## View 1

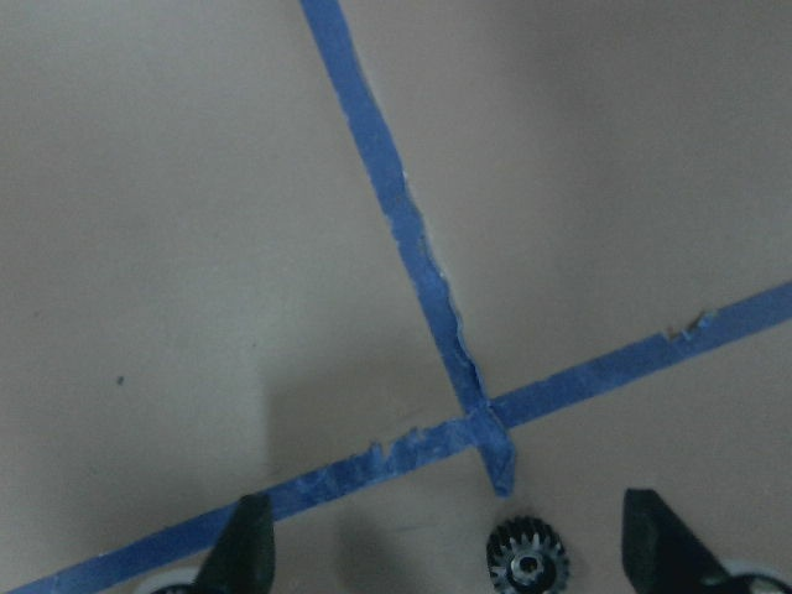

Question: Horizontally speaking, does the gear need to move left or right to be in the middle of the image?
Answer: left

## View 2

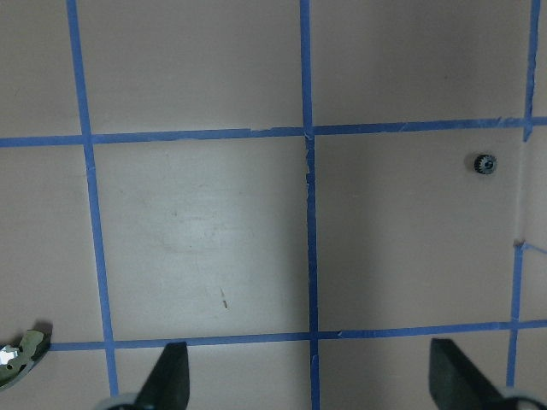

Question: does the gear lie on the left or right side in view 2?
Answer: right

